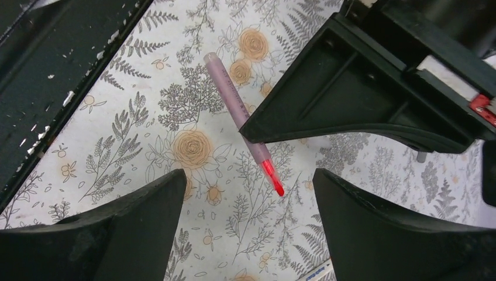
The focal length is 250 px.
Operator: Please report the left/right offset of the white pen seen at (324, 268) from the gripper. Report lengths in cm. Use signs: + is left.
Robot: -9.8
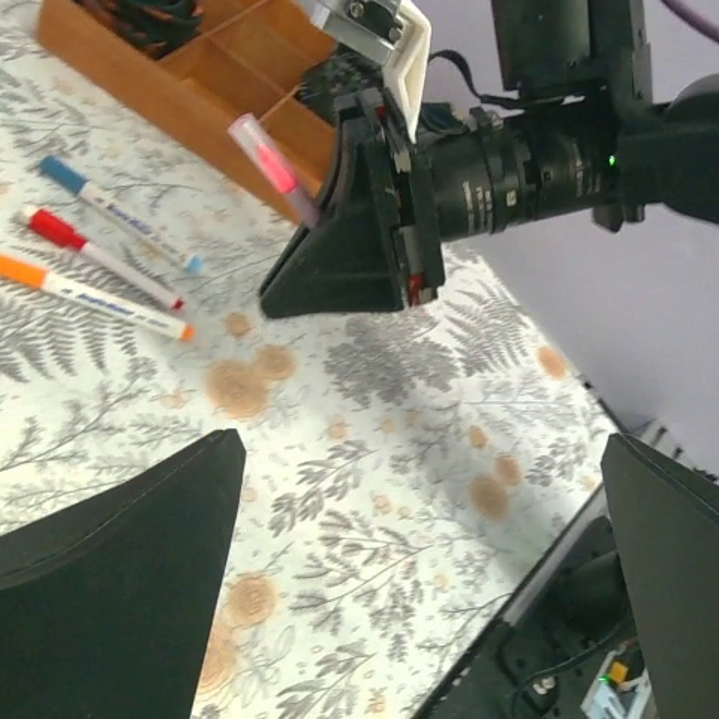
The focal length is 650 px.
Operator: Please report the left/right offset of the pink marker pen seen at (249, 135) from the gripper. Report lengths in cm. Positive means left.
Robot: 8.8
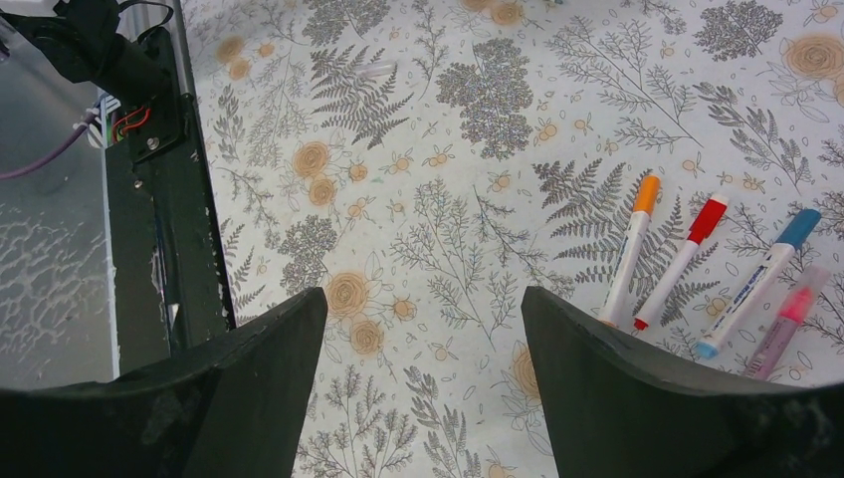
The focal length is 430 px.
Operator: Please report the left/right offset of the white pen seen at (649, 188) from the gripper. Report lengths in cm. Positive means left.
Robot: -16.7
